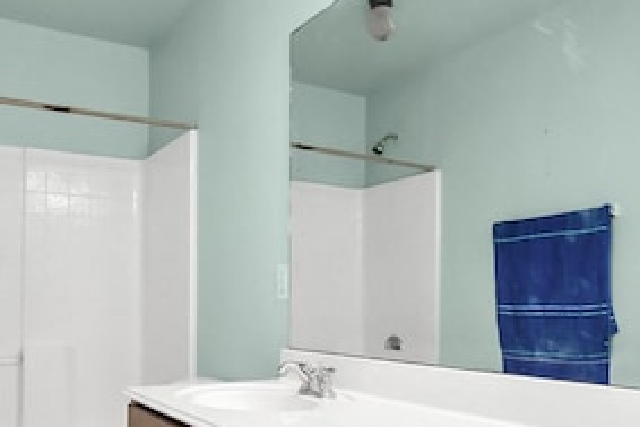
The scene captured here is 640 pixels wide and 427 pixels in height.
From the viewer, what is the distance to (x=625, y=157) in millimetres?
1171

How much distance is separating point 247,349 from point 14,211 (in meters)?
1.55

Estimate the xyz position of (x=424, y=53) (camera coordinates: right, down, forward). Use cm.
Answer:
(27, -40, 166)

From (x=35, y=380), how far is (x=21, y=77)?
152 centimetres

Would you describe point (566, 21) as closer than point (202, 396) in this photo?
Yes

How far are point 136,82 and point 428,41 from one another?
224 cm

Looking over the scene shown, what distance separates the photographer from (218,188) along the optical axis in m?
2.58

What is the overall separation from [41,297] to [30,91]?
1.04 meters

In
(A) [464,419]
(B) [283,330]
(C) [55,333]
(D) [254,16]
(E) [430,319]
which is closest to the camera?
(A) [464,419]

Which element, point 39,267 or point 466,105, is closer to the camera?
point 466,105

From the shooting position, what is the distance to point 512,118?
140 cm

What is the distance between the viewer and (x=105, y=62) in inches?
133

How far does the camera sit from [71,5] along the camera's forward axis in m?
3.01

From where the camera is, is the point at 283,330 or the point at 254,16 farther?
the point at 254,16

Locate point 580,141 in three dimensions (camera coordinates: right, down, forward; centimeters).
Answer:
(51, -13, 125)

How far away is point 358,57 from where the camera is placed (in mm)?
1873

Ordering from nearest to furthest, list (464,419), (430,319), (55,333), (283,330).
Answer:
1. (464,419)
2. (430,319)
3. (283,330)
4. (55,333)

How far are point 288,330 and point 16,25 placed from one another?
2.24 metres

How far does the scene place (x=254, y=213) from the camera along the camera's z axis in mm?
2286

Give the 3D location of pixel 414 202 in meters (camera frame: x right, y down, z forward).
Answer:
(0.25, -0.02, 1.62)

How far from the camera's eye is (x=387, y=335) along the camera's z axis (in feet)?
5.38

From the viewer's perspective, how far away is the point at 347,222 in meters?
1.86

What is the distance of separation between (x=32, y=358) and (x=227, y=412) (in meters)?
2.03
